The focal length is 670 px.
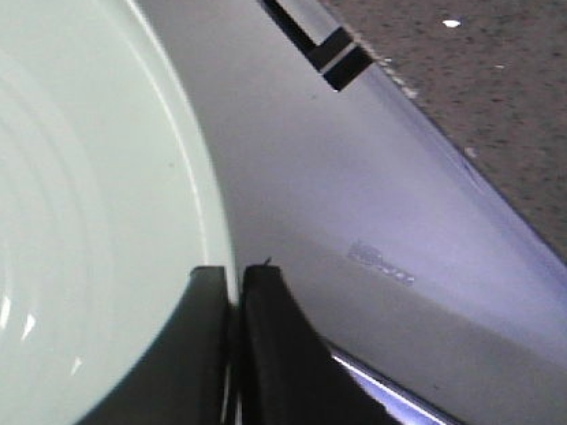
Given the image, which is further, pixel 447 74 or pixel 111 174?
pixel 447 74

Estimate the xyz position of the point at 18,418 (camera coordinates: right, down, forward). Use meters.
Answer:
(-0.058, 0.045, 0.149)

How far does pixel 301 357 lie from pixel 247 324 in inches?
0.50

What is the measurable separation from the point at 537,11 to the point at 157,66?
0.192 meters

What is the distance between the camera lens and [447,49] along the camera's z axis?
0.901 ft

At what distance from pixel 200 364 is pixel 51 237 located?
0.072 meters

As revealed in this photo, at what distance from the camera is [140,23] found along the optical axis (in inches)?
5.00

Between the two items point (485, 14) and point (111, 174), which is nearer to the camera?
point (111, 174)

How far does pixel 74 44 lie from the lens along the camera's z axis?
5.39 inches

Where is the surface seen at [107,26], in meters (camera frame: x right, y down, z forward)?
(-0.036, -0.038, 0.135)

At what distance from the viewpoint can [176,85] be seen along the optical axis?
12.7 centimetres

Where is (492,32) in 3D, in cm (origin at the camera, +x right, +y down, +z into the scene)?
(8.3, -7.2, 27.2)

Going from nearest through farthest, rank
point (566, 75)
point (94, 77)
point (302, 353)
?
point (302, 353) → point (94, 77) → point (566, 75)

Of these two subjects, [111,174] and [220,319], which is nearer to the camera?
[220,319]

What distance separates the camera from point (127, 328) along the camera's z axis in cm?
14.0

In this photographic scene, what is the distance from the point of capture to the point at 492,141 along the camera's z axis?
0.275 meters

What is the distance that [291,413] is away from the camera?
7.6 cm

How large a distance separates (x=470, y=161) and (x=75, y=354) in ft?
0.621

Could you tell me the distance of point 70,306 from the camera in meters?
0.144

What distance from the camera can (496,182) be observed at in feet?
0.913

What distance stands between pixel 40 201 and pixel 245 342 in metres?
0.067

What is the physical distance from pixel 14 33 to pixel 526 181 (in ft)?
0.671

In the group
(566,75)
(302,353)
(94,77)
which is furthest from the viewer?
(566,75)
